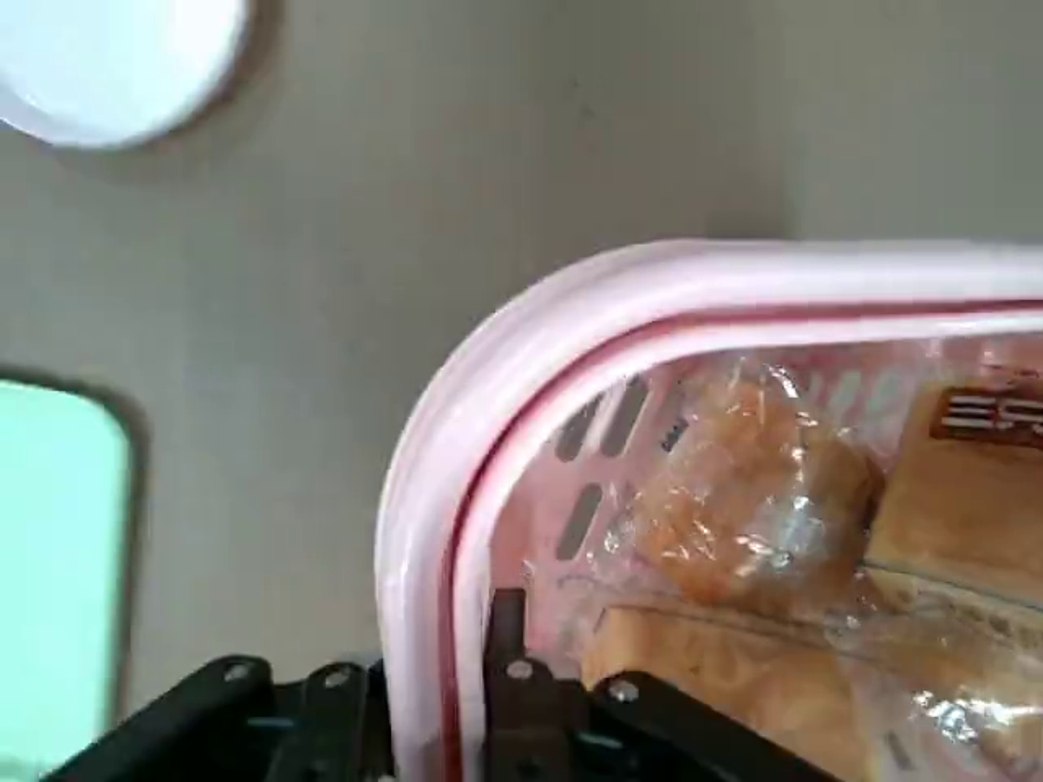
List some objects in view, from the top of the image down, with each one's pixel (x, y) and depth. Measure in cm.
1. white round plate: [92, 74], 35.2 cm
2. mint green tray: [66, 458], 38.5 cm
3. packaged bread: [760, 504], 23.5 cm
4. packaged bread: [957, 528], 19.2 cm
5. packaged bread: [781, 681], 19.3 cm

